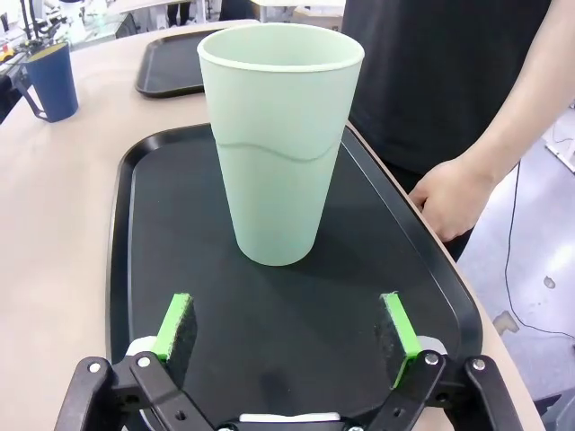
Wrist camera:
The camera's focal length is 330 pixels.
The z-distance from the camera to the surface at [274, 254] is 24.5 centimeters.
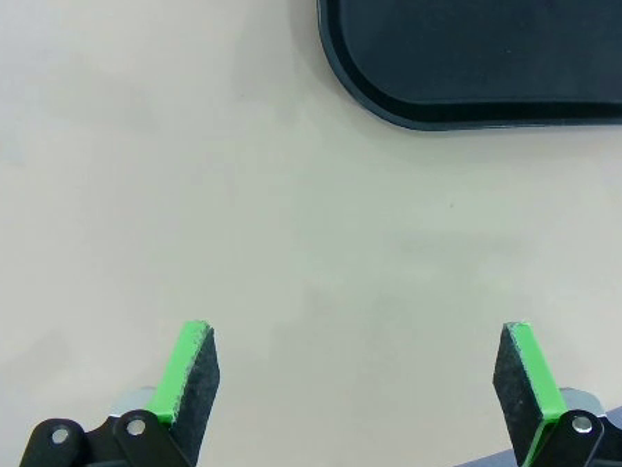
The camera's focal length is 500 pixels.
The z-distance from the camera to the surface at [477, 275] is 29.8 centimeters.
